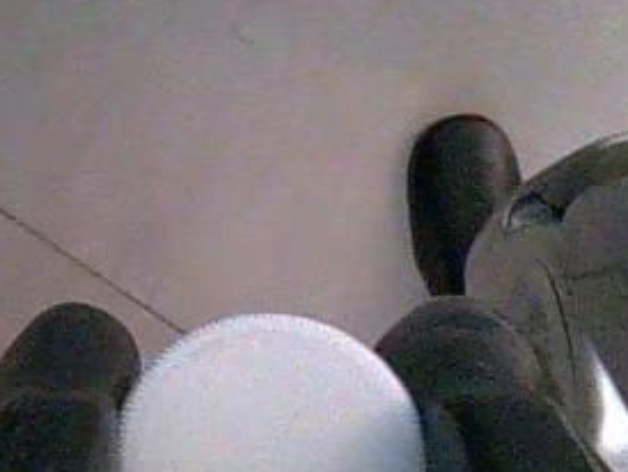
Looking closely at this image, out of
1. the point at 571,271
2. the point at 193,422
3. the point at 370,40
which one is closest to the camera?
the point at 193,422

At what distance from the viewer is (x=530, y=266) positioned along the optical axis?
1.021 ft

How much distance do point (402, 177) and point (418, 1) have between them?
10.9 cm

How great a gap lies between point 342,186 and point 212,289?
0.112 m

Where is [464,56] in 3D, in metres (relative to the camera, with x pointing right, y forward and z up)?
(0.091, 0.608, 0.111)

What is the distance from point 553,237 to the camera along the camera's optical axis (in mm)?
288

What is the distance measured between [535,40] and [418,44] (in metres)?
0.070

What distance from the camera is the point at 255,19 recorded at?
1.999 ft

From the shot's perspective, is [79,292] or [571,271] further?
[79,292]

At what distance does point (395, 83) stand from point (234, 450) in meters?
0.548

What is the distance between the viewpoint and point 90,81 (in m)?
0.622

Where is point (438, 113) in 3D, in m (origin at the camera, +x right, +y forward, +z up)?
(0.077, 0.614, 0.077)

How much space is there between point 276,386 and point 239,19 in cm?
55.1

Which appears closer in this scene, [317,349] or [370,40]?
[317,349]

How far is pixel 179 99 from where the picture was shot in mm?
619

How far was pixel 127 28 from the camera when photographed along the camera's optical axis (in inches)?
24.21

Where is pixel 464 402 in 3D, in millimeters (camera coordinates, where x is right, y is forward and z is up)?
(13, 81, -14)

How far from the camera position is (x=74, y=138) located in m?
0.628

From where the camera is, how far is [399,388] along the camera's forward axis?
0.083 meters

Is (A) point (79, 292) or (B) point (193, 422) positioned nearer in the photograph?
(B) point (193, 422)

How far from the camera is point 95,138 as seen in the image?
62.7 centimetres

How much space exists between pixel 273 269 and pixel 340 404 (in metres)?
0.550

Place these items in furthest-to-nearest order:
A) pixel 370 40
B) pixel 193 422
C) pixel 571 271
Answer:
pixel 370 40 → pixel 571 271 → pixel 193 422
